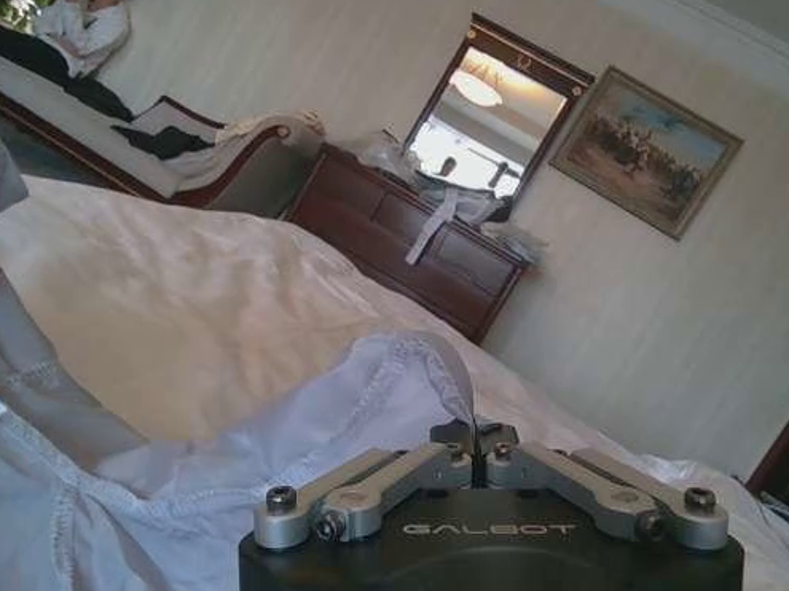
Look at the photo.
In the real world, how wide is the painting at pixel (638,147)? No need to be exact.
Around 0.8 m.

